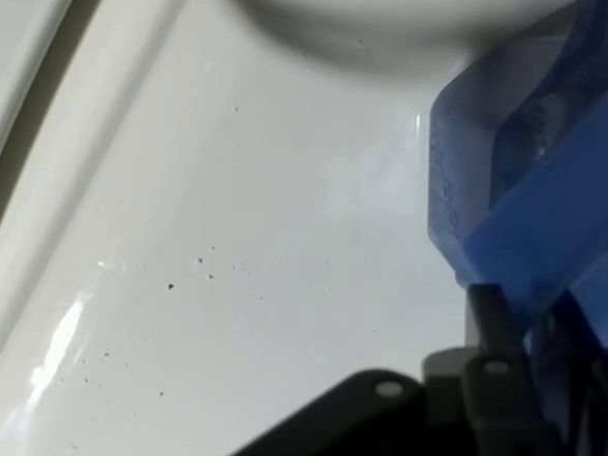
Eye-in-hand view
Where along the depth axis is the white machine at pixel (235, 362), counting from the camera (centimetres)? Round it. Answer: 27 centimetres
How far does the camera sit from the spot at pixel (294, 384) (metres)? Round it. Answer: 0.28 metres
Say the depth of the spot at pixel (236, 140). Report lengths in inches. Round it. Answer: 10 inches
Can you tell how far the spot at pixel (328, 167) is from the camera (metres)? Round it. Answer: 0.26 metres
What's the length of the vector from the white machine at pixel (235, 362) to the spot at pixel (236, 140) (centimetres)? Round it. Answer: 8 centimetres
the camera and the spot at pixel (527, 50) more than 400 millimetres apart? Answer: no
